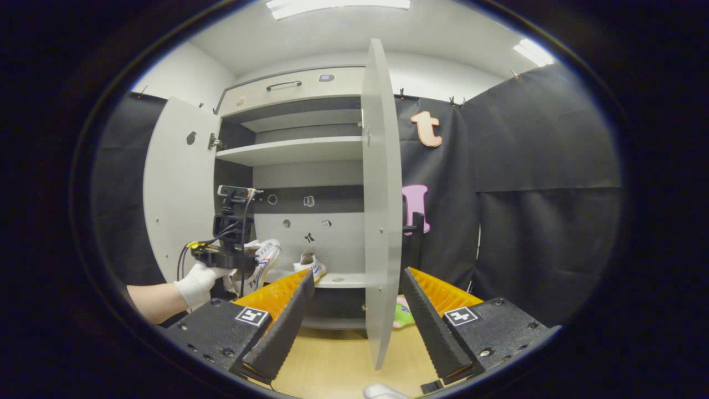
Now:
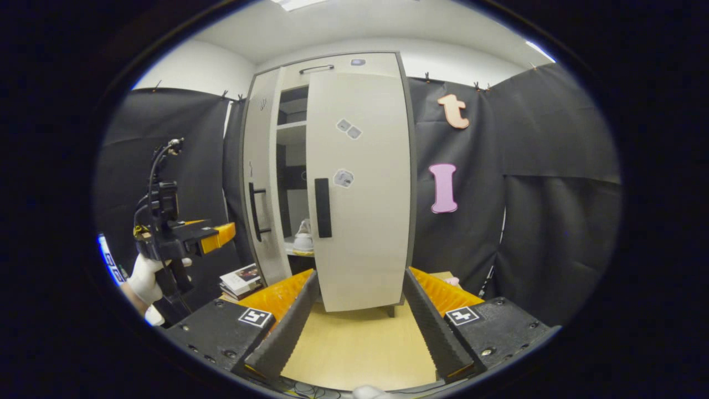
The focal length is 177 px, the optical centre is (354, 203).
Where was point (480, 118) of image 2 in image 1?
[454, 135]
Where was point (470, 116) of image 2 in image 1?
[443, 133]
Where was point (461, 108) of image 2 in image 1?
[434, 126]
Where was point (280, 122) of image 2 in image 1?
[248, 141]
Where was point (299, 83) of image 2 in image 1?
[265, 101]
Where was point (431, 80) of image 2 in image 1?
[406, 96]
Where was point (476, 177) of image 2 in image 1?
[449, 196]
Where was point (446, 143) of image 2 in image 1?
[418, 162]
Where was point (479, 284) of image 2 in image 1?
hidden
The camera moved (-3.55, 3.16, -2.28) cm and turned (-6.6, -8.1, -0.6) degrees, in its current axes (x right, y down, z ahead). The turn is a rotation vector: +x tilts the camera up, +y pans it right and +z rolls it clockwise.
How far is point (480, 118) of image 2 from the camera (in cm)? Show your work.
In image 1: (454, 135)
Lens distortion: too large to triangulate
Depth by eye ≈ 82.3 cm
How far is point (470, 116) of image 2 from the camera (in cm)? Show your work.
In image 1: (443, 133)
Lens distortion: too large to triangulate
Depth by eye ≈ 83.9 cm
